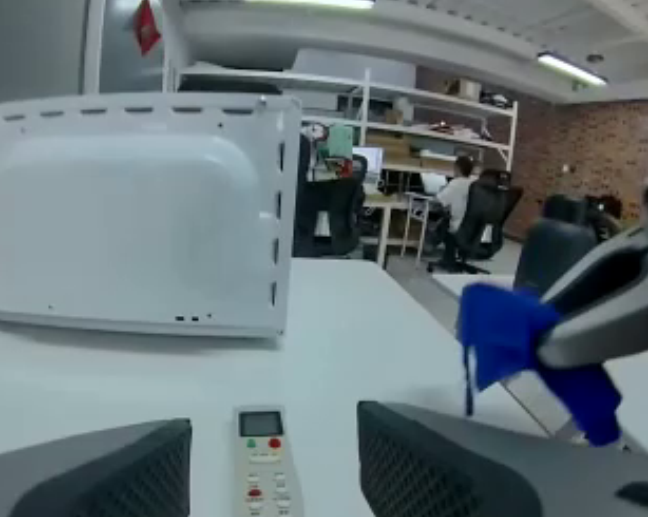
(1) Which object lies further away from the lens, point (104,98) or point (480,195)?
Solution: point (480,195)
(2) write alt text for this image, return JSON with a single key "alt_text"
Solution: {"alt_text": "Gripper view of a white table in a workshop-style office, with a remote control between the jaws, a large white panel-like object behind it and a second gripper with blue fabric at right."}
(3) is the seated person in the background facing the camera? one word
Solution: no
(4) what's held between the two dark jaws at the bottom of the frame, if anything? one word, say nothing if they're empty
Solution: nothing
(5) Depth of the white remote control at (264,490) from the viewer?
Solution: about 6.6 inches
(6) How far back from the lens is point (307,17)?
Solution: about 116.1 inches
